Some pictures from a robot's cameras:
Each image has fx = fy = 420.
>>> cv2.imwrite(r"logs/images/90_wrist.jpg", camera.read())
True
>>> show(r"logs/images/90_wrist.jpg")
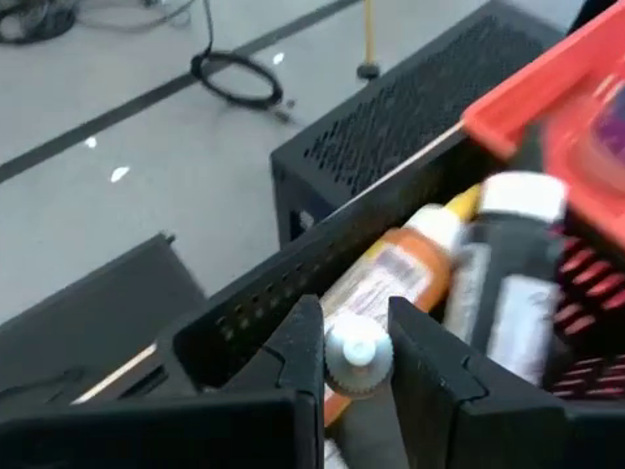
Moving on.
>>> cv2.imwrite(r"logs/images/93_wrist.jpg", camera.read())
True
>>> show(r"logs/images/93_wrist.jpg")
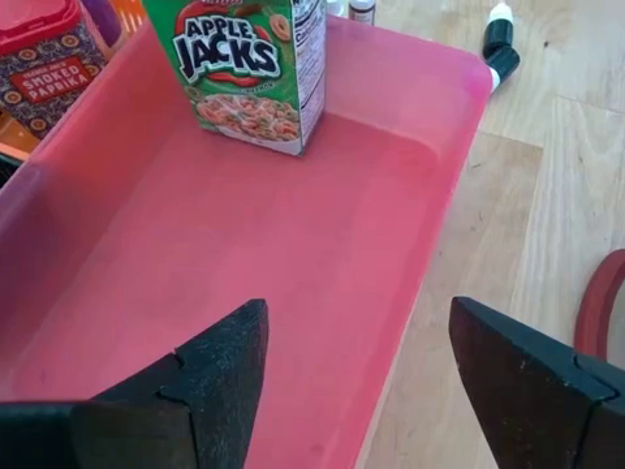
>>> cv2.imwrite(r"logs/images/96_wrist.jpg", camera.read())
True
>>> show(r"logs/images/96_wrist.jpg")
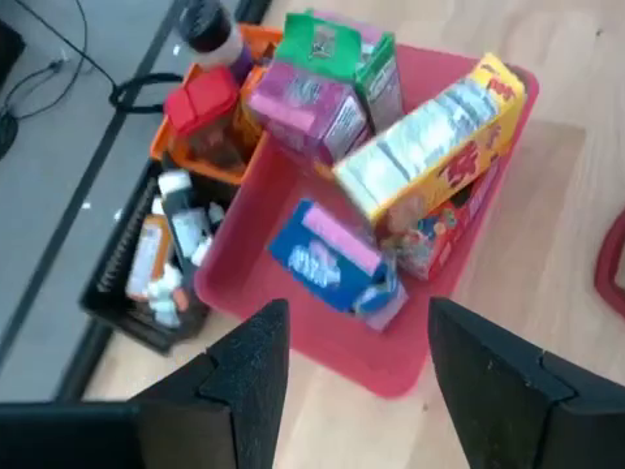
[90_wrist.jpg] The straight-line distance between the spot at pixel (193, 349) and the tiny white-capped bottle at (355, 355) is 7 centimeters.
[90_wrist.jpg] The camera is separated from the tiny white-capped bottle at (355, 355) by 8 centimeters.
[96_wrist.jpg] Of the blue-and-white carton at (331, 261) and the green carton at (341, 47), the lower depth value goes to the blue-and-white carton.
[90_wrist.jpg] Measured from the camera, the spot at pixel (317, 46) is 156 centimeters away.
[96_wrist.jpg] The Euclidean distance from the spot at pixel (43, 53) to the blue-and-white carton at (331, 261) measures 228 centimeters.
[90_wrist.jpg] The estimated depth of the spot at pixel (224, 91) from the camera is 138 centimeters.
